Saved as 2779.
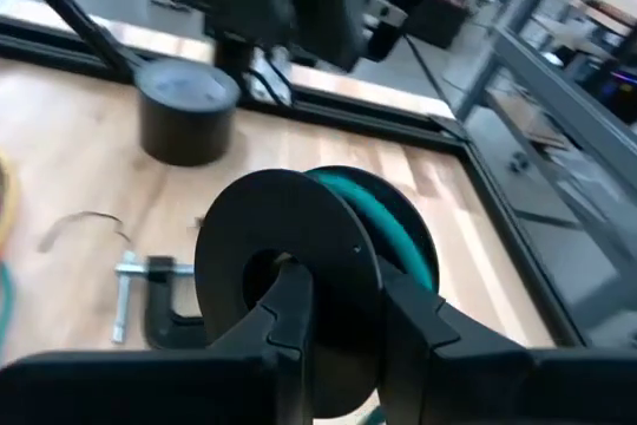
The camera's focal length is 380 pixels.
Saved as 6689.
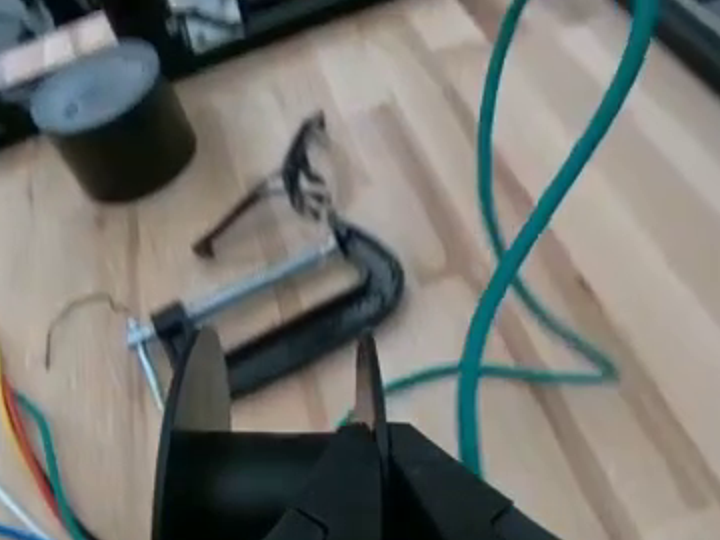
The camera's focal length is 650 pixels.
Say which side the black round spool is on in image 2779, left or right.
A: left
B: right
A
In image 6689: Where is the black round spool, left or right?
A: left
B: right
A
